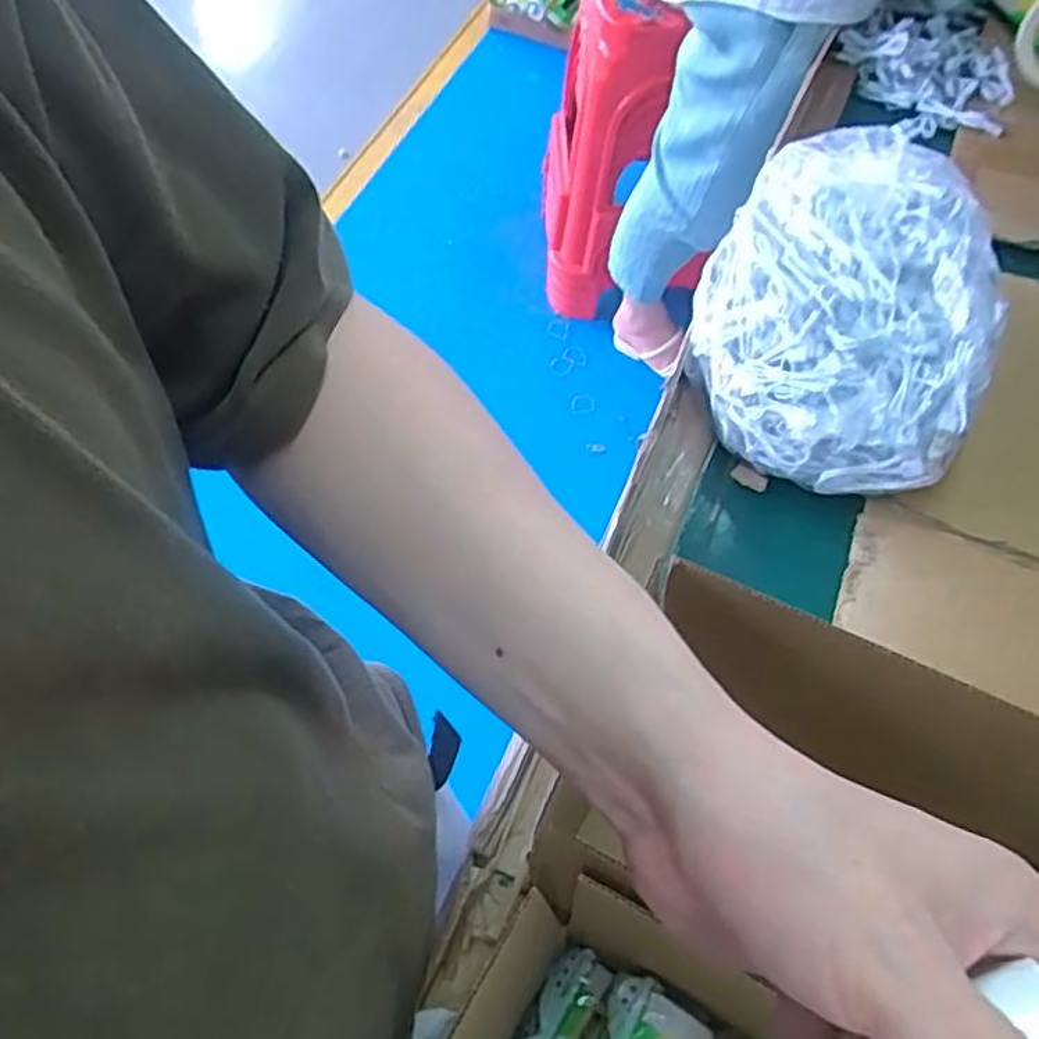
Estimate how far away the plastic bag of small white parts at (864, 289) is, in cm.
69.1
